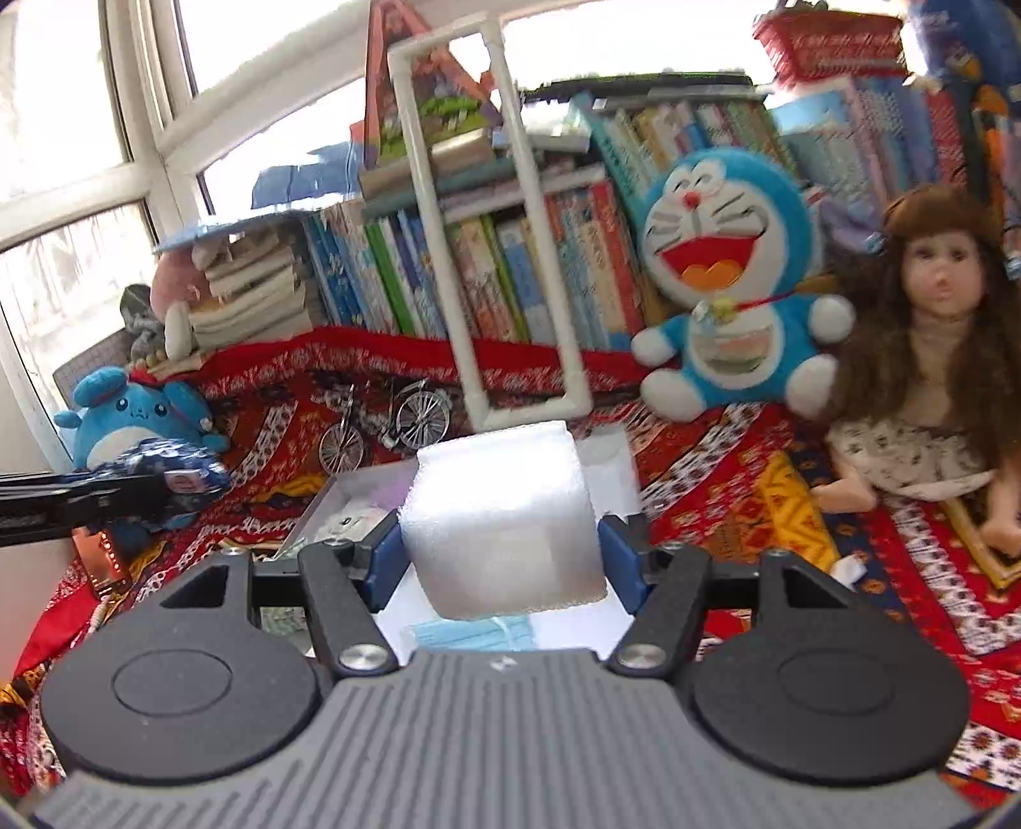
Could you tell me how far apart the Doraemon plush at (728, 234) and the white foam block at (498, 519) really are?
326 millimetres
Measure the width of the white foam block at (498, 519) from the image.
52 millimetres
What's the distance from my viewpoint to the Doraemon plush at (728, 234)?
336 millimetres
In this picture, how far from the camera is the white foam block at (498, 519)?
124 millimetres
